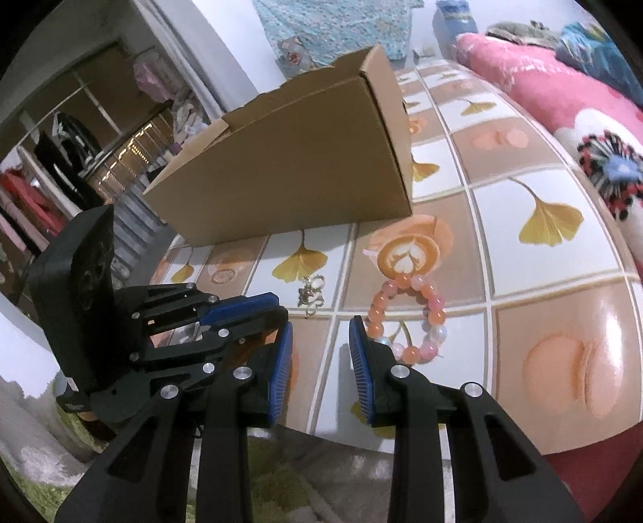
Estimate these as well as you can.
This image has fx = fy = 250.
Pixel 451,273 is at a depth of 5 inches.
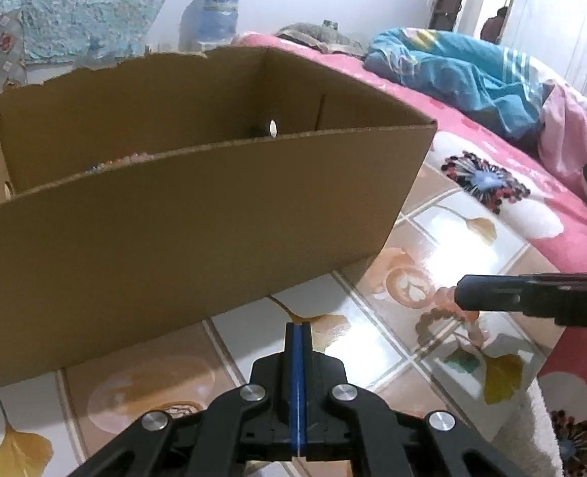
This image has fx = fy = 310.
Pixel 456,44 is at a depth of 25 inches.
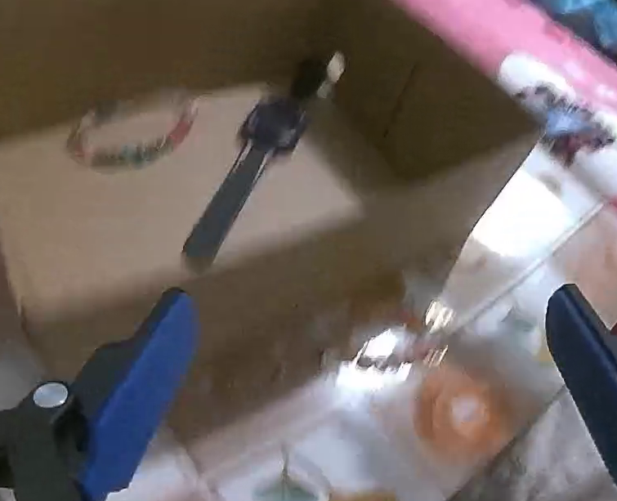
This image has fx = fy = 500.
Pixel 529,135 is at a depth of 11 inches.
